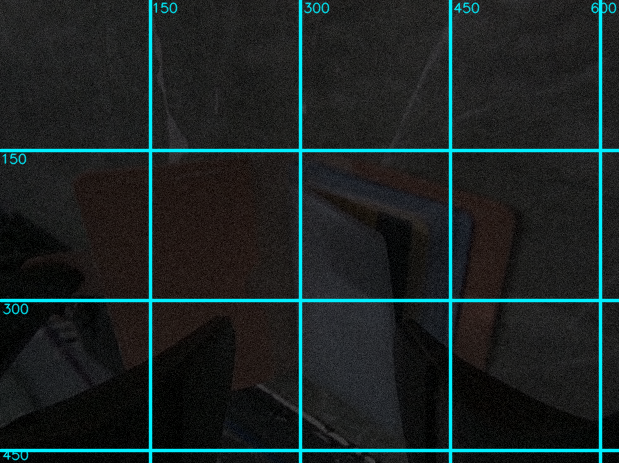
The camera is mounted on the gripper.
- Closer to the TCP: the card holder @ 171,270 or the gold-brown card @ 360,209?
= gold-brown card
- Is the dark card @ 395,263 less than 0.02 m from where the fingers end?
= Nope.
